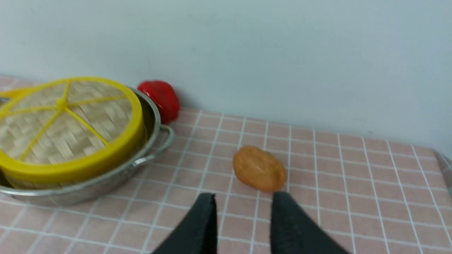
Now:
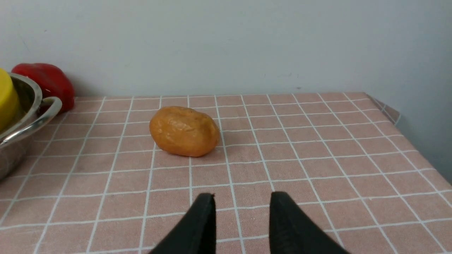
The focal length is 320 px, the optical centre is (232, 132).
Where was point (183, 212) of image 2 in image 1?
[247, 241]
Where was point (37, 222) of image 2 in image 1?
[147, 222]
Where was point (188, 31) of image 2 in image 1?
[278, 73]
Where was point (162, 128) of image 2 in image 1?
[242, 166]
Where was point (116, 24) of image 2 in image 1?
[220, 59]
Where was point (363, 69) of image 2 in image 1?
[438, 128]
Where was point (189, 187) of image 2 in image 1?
[254, 218]
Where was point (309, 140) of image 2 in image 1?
[364, 195]
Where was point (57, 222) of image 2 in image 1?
[160, 226]
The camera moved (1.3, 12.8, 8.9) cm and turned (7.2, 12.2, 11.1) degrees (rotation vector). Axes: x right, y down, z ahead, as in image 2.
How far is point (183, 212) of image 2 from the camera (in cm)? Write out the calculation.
Same point in image 1: (247, 241)
Lens distortion: small
With the camera's turn undone = (247, 241) rotated by (-7.2, -12.2, -11.1) degrees = (204, 290)
Shift in y = 290 − 212 = 78 px
Pixels from centre = 290 − 132 = 158 px
Depth = (focal length × move down − pixels from centre × move ahead) / shift = (320 × 12.8 − 158 × 8.9) / 78 = (4096 − 1406.2) / 78 = 2689.8 / 78 = 34.5 cm
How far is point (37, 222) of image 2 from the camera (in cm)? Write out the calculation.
Same point in image 1: (147, 222)
Lens distortion: small
With the camera's turn undone = (147, 222) rotated by (-7.2, -12.2, -11.1) degrees = (89, 301)
Shift in y = 301 − 222 = 79 px
Pixels from centre = 301 − 132 = 169 px
Depth = (focal length × move down − pixels from centre × move ahead) / shift = (320 × 12.8 − 169 × 8.9) / 79 = (4096 − 1504.1) / 79 = 2591.9 / 79 = 32.8 cm
